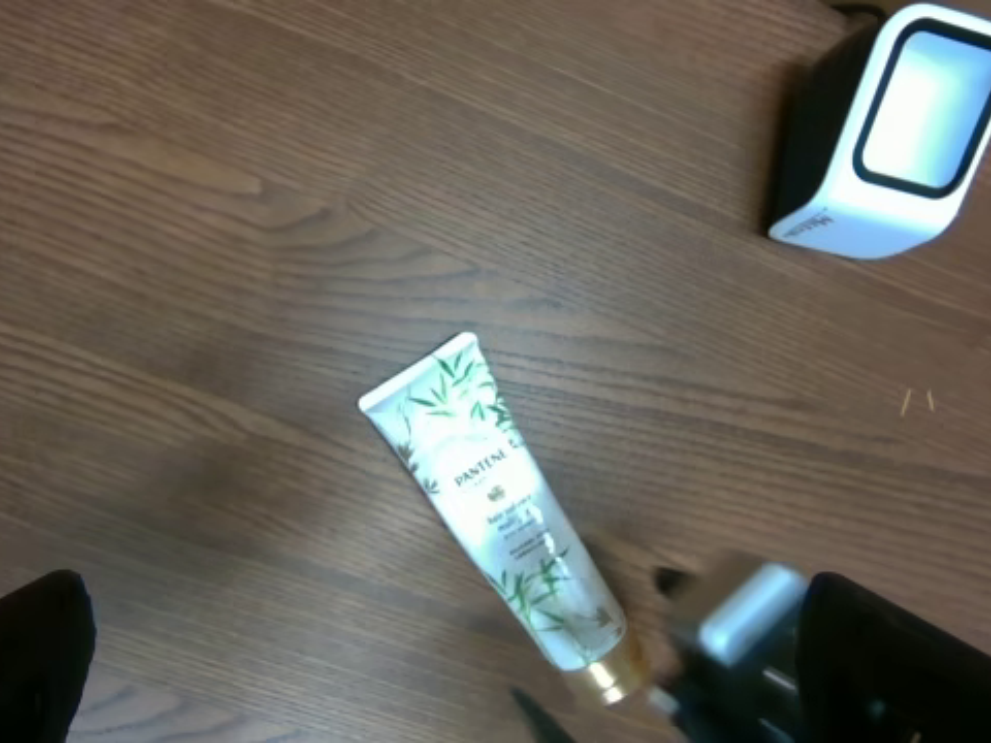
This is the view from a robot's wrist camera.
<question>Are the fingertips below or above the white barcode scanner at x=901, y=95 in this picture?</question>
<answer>below</answer>
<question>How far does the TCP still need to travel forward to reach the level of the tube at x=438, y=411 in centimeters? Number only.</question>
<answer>25.3</answer>
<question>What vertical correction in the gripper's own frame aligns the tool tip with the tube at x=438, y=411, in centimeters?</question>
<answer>10.9 down</answer>
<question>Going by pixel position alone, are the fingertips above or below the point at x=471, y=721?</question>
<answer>above</answer>
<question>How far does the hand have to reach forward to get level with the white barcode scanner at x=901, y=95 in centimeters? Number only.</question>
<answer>31.9</answer>
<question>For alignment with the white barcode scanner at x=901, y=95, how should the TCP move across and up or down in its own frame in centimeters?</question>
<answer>25.3 right, 4.9 up</answer>
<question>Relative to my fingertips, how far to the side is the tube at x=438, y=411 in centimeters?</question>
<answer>0.3 right</answer>
